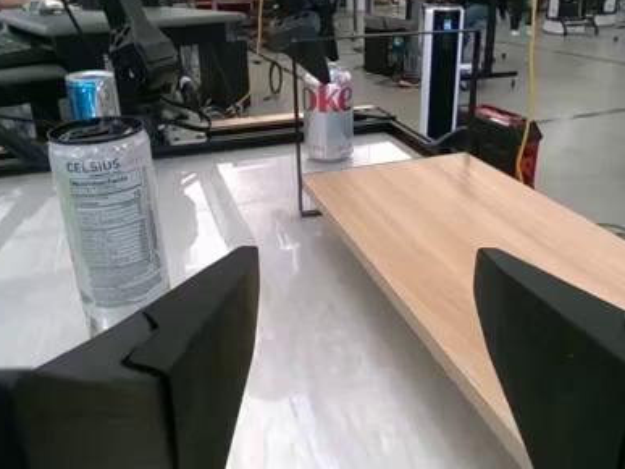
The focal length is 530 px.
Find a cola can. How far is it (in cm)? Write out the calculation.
Pixel: (327, 96)
Edges: (326, 85), (330, 161)
Span in pixels = √((330 - 326)² + (161 - 85)²) = 76 px
True span ≈ 9.6 cm
Distance from the camera = focal length × true span / span in pixels = 530 × 9.6 / 76 = 66.9 cm
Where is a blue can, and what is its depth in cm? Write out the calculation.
Pixel: (91, 83)
Edges: (68, 96), (115, 91)
Span in pixels = √((115 - 68)² + (96 - 91)²) = 47 px
True span ≈ 4.9 cm
Distance from the camera = focal length × true span / span in pixels = 530 × 4.9 / 47 = 55.3 cm
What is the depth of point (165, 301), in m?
0.079
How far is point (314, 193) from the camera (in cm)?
50.0
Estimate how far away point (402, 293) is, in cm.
34.1
